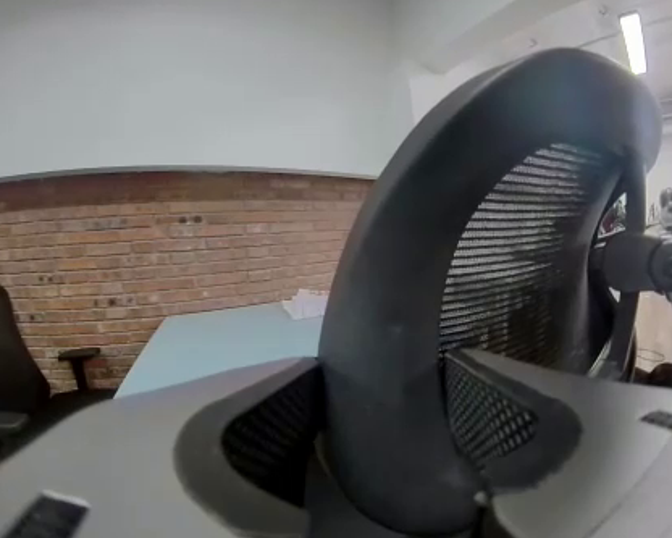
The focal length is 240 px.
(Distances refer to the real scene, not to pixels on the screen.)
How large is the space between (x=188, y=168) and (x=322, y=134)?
63.0 centimetres

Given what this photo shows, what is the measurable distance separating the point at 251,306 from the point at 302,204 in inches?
21.69

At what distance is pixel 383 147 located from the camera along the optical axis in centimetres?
122.9

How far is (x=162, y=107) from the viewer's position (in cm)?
78.0

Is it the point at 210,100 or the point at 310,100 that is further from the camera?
the point at 310,100

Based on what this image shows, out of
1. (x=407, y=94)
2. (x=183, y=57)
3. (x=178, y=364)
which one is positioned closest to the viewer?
(x=178, y=364)

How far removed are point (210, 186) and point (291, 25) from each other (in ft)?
3.10

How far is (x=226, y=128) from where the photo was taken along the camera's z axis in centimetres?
90.9

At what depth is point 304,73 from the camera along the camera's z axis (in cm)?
98.4

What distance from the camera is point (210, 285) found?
1.06 m

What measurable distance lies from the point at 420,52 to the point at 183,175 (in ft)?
4.47

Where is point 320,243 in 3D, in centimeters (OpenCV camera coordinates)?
(-8.0, -13.2, 124.9)

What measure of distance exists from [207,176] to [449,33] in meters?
1.35

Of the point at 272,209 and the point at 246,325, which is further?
the point at 272,209

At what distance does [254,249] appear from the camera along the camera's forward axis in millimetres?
1122

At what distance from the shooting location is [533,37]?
122.2 centimetres

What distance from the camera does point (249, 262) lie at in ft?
3.68

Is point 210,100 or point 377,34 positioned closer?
point 210,100

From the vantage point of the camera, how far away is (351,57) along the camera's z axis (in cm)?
105.9

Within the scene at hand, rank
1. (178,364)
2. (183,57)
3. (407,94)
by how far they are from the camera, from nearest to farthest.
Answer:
1. (178,364)
2. (183,57)
3. (407,94)

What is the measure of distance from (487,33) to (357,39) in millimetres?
734

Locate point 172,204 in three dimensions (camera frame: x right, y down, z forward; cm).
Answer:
(-71.5, -26.1, 94.2)

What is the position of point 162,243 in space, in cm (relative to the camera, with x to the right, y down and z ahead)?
(-75.3, -9.4, 95.1)
